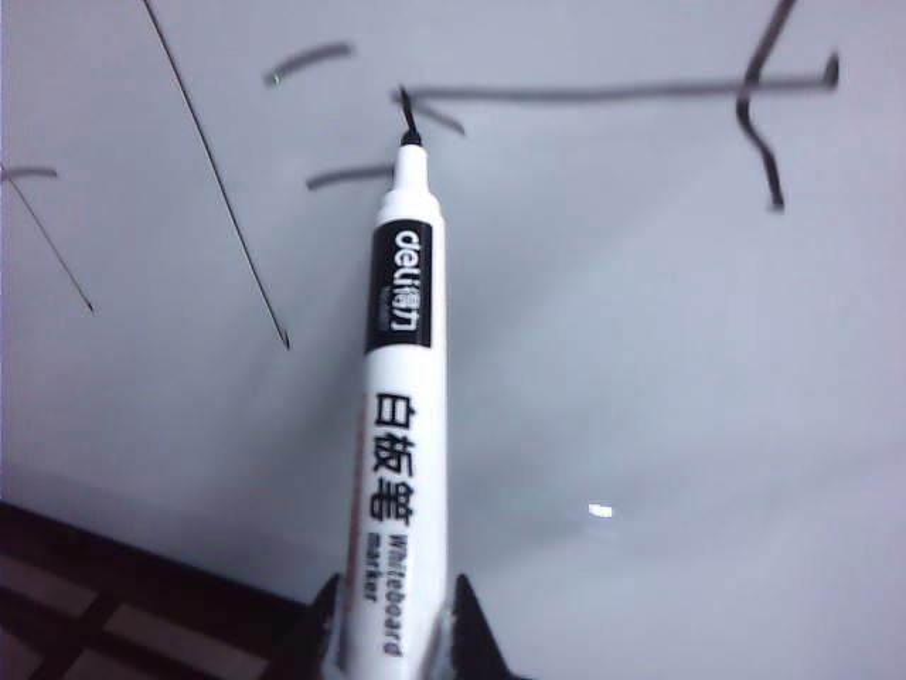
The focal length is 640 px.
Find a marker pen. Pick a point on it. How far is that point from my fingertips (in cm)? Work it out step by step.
Where the fingertips would meet: pixel (400, 588), depth ≈ 9.6 cm
Marker pen: pixel (398, 534), depth ≈ 9.2 cm
Forward = object depth - fingertip depth = 9.2 - 9.6 = -0.4 cm
Right of the fingertips ≈ 0.0 cm
Down from the fingertips ≈ -0.9 cm
Distance = sqrt(forward^2 + right^2 + down^2) = sqrt((-0.4)^2 + 0.0^2 + (-0.9)^2) = 1.0 cm
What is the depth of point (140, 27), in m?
0.156
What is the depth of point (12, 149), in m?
0.208
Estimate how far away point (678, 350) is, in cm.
15.8
